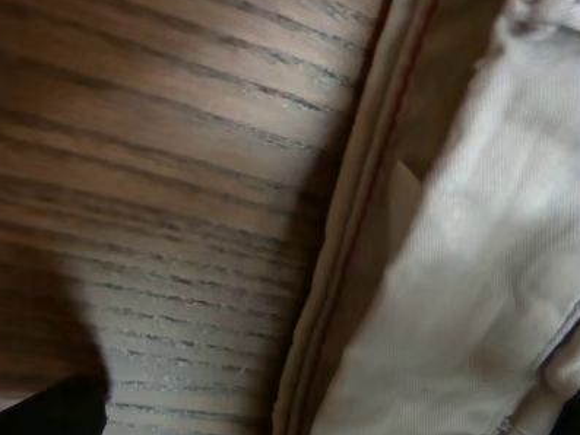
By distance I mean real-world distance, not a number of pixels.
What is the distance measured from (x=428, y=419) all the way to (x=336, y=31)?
0.245ft

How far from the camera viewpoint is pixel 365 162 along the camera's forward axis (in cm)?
8.6

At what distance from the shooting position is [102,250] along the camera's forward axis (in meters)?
0.09

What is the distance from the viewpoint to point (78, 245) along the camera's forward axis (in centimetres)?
9.1

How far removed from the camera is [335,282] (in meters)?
0.09

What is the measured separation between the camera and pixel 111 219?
0.294 feet

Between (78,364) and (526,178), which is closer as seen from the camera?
(526,178)

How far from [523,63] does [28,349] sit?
0.10m

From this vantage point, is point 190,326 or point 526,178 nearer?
point 526,178

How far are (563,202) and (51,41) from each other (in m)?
0.09

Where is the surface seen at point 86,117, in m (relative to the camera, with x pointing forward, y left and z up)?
(0.083, 0.034, 0.017)

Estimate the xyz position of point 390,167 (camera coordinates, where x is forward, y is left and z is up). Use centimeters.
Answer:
(8.1, -1.8, 0.9)

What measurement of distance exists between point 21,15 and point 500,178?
7.8 centimetres

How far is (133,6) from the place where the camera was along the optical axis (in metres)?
0.08

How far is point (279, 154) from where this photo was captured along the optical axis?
0.296ft

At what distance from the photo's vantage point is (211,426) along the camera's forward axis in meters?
0.11

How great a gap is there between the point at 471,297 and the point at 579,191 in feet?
0.08

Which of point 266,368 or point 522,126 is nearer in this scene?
point 522,126

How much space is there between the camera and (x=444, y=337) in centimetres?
8.3

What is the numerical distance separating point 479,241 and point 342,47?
0.137 ft

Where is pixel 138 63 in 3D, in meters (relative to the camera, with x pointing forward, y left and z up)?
(0.081, 0.025, 0.025)
